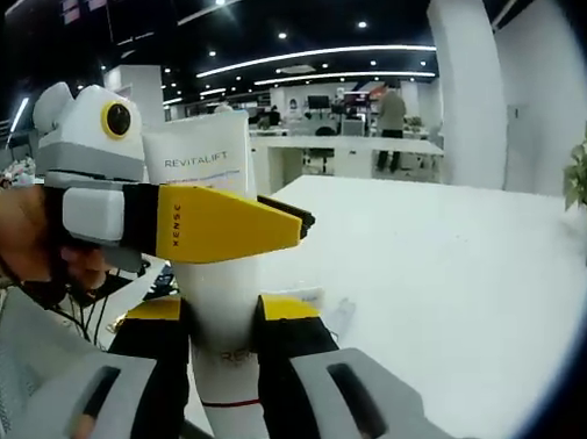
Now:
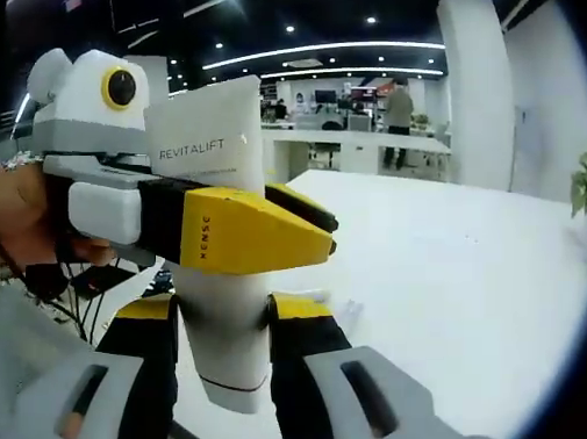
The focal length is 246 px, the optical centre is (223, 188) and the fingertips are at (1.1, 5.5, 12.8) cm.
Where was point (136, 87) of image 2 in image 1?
[131, 119]
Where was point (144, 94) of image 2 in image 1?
[138, 123]
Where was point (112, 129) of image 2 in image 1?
[110, 155]
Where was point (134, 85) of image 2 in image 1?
[129, 116]
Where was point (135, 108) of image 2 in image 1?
[131, 137]
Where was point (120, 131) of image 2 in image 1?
[117, 157]
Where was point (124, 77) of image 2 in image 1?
[120, 110]
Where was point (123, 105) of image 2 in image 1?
[120, 134]
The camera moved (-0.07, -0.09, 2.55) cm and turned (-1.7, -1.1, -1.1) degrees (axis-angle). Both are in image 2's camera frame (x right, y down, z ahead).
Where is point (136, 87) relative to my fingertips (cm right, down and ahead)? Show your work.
Match in image 1: (131, 119)
Lens distortion: too large to triangulate
Estimated depth ≈ 14.2 cm
Right of the camera ≈ -5.6 cm
Down from the camera ≈ -6.5 cm
From the fingertips = (right, down, depth) − fingertips = (-5.6, -6.5, 14.2) − (1.1, 5.5, 12.8) = (-6.7, -12.0, 1.4) cm
Between the fingers? no
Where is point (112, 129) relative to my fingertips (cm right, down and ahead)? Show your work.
Match in image 1: (110, 155)
Lens distortion: too large to triangulate
Estimated depth ≈ 13.3 cm
Right of the camera ≈ -6.7 cm
Down from the camera ≈ -3.5 cm
From the fingertips = (right, down, depth) − fingertips = (-6.7, -3.5, 13.3) − (1.1, 5.5, 12.8) = (-7.8, -9.0, 0.5) cm
Between the fingers? no
